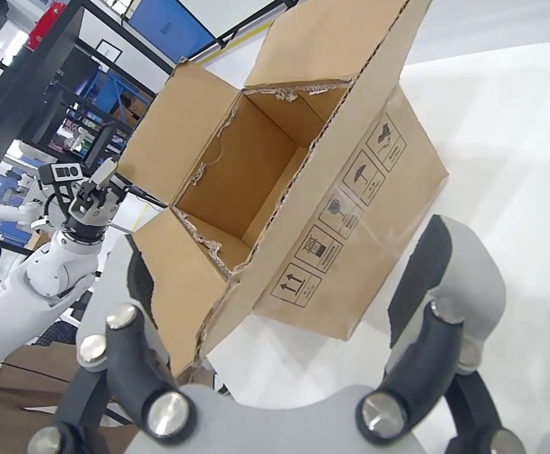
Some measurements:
Point (183, 152): less than 30 cm from camera?
(A) Yes
(B) No
B
Distance of point (292, 144) from the lens?
(A) 52.0 cm
(B) 6.6 cm
(C) 26.2 cm
(D) 13.2 cm
A
Point (530, 274) — depth?
(A) 52.5 cm
(B) 24.3 cm
B
Report the depth value at point (74, 279).
(A) 118.4 cm
(B) 38.6 cm
(C) 81.5 cm
(D) 56.0 cm
D
